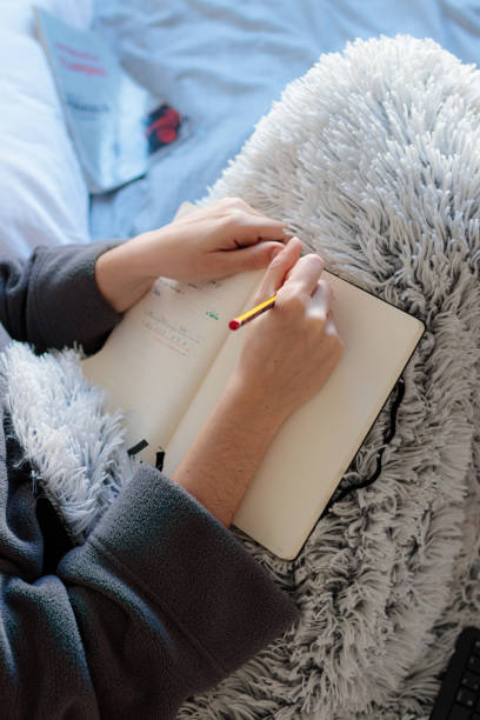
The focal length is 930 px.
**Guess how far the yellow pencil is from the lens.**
27.5in.

